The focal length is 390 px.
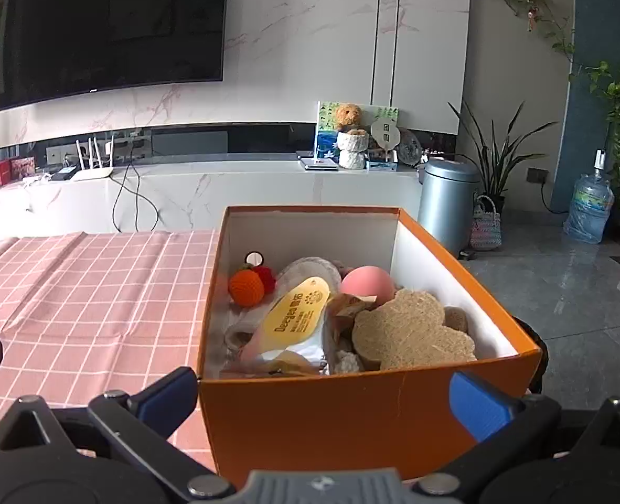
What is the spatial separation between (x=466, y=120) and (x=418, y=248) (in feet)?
5.816

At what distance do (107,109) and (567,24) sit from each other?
2.581 meters

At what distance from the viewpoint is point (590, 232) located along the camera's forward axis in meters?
1.974

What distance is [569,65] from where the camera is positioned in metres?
1.797

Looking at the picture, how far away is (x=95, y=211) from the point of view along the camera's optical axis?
1556 mm

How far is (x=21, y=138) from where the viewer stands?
1.585m

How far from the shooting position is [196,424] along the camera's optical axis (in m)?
0.295

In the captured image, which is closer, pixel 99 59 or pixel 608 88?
pixel 99 59

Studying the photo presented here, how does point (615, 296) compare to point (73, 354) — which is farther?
point (615, 296)

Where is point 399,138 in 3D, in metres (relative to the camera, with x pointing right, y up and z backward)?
(0.427, 0.550, -1.806)

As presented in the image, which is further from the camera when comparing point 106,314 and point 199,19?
point 199,19

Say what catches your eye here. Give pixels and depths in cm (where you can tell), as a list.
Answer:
- tan bear-shaped sponge [410, 331]: 28.8 cm
- pink ball [365, 282]: 35.1 cm
- yellow label [297, 319]: 29.1 cm
- water bottle [588, 208]
- orange box [331, 418]: 20.7 cm
- metal bin [449, 202]: 154.0 cm

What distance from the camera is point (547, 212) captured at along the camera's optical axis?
2192mm

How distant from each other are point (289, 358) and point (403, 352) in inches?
3.36

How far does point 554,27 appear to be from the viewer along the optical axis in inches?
66.63

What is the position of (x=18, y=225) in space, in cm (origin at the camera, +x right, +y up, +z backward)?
(-139.7, 15.5, -150.0)

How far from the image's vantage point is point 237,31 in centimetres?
157.8

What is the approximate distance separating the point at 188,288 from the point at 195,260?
0.085 metres
